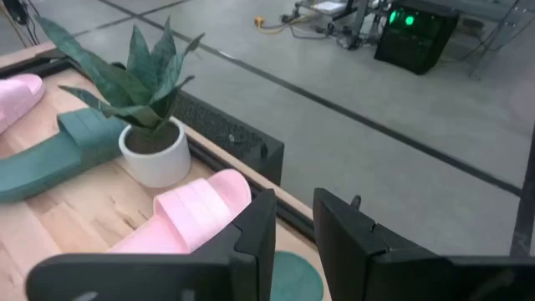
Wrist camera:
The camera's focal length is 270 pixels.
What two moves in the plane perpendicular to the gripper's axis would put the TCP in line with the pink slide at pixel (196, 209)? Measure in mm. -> Shift 103 mm left and 134 mm down.
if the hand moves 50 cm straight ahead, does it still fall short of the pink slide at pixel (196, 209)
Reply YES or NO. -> NO
